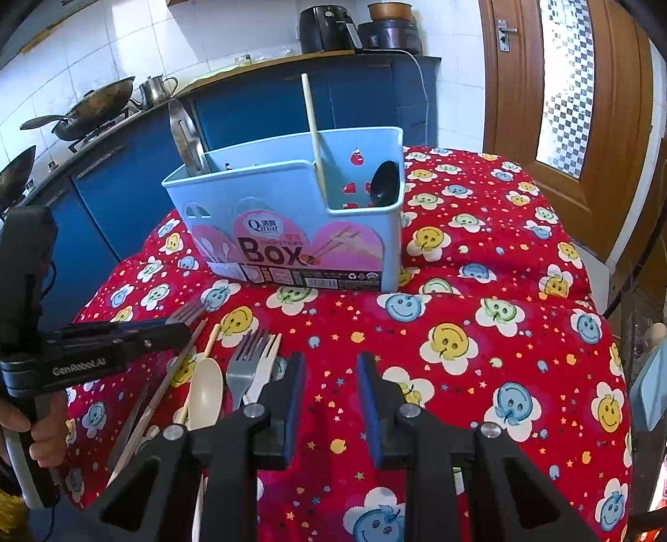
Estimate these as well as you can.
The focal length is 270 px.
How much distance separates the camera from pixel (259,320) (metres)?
0.202m
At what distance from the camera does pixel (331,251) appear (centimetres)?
19.0cm
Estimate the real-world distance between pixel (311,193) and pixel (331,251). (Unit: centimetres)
4.8cm
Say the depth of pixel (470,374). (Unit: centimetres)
14.2cm
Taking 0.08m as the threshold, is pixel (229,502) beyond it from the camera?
no
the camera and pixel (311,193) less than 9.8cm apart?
no
